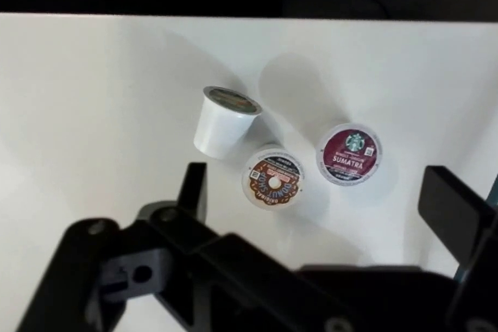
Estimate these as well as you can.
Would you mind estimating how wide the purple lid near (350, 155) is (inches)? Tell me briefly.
Around 2.0 in, I'd say.
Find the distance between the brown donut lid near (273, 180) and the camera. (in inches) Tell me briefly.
Roughly 12.5 in.
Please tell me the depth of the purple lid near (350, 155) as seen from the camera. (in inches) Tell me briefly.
About 12.2 in from the camera.
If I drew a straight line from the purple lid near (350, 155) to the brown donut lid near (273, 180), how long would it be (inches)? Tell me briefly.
About 2.5 in, straight-line.
